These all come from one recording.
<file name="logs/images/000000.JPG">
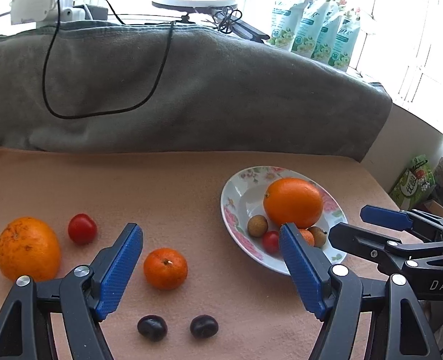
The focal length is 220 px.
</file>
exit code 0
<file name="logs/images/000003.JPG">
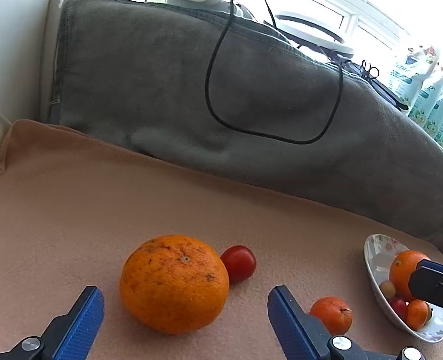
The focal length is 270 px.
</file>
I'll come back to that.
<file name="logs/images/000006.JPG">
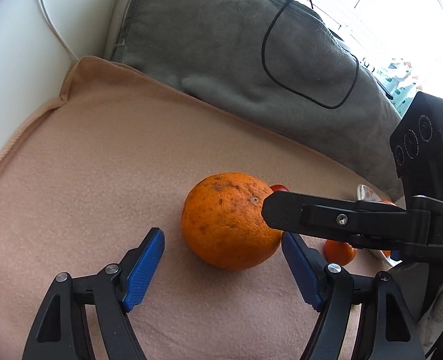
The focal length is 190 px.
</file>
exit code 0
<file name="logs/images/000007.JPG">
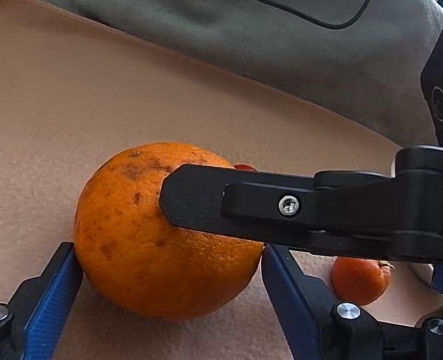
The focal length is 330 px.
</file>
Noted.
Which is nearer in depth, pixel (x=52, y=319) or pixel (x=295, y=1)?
Pixel (x=52, y=319)
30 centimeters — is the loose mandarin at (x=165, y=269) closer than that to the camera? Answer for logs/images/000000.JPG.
Yes
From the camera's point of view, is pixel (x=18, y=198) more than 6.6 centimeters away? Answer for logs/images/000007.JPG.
Yes
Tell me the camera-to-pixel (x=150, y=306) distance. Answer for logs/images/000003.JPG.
13.7 centimeters
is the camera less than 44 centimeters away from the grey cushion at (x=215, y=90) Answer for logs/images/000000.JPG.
Yes
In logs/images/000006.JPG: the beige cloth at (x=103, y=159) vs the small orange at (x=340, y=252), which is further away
The small orange
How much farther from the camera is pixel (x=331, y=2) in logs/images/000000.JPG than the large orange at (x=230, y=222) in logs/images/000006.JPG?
25.8 centimeters
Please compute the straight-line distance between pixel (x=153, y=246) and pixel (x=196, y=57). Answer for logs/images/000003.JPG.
20.4 centimeters
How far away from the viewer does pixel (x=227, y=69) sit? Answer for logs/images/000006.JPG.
22.3 centimeters
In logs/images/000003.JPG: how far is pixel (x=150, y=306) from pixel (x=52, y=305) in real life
7.4 centimeters
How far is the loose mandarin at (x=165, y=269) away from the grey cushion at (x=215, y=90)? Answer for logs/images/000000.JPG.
21.7 centimeters
